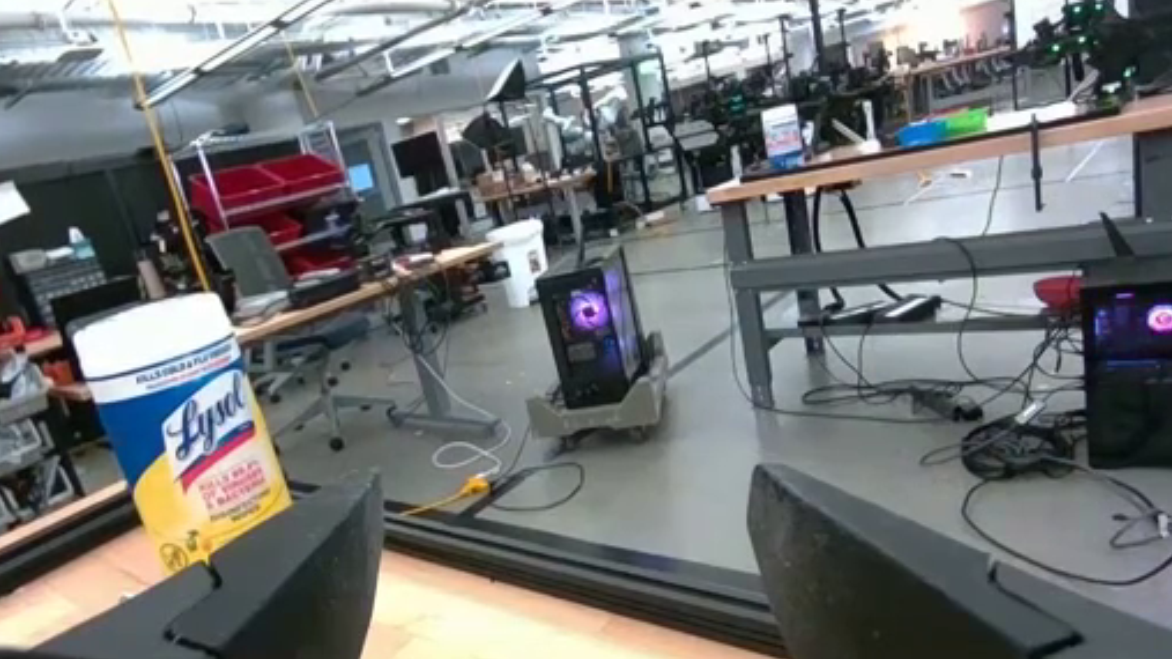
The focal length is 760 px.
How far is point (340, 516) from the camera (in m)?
0.09
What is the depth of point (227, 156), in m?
4.72
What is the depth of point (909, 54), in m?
4.11
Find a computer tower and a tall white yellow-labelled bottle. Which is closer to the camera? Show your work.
Computer tower: pixel (588, 301), depth ≈ 250.8 cm
Tall white yellow-labelled bottle: pixel (156, 352), depth ≈ 50.4 cm
Comparison: 50.4 < 250.8
Closer: tall white yellow-labelled bottle
